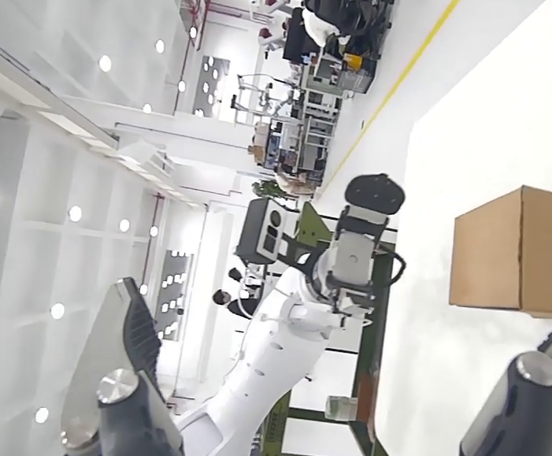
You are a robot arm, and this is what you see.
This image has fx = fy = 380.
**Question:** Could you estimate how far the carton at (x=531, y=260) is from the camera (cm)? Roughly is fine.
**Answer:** 21 centimetres

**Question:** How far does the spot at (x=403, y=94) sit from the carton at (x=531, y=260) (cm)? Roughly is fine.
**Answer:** 266 centimetres

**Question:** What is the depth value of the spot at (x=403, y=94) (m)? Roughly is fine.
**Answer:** 2.58 metres

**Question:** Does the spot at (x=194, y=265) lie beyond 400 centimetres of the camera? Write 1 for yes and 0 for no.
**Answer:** 1

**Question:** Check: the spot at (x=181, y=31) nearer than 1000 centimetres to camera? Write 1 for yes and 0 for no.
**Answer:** 1

